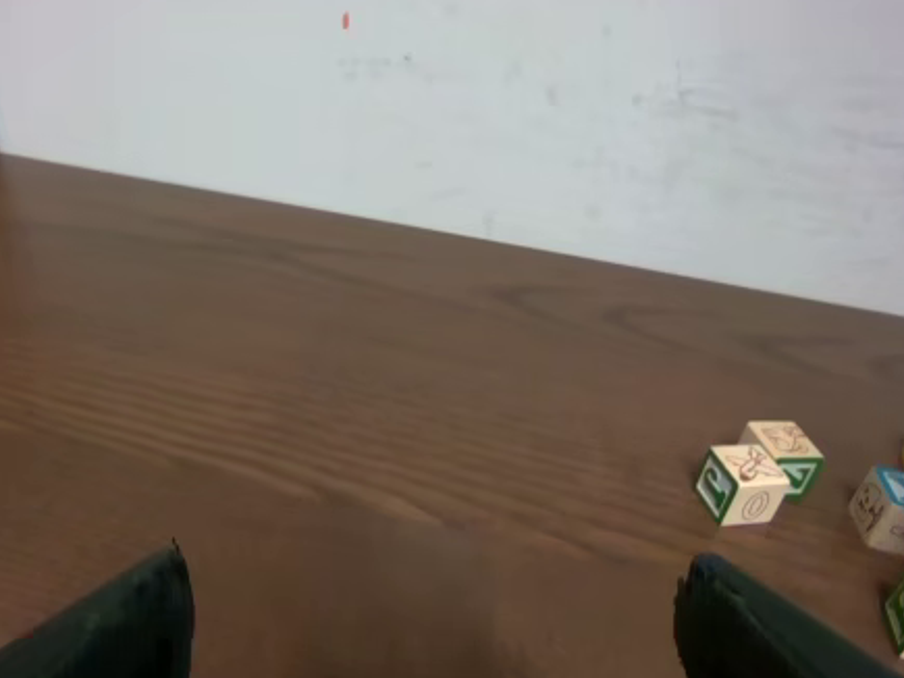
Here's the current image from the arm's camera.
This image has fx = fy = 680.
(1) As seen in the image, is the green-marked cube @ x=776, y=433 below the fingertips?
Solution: no
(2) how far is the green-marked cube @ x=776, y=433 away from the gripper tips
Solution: 327 mm
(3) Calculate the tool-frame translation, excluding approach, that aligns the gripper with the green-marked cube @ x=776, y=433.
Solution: right: 185 mm, down: 130 mm
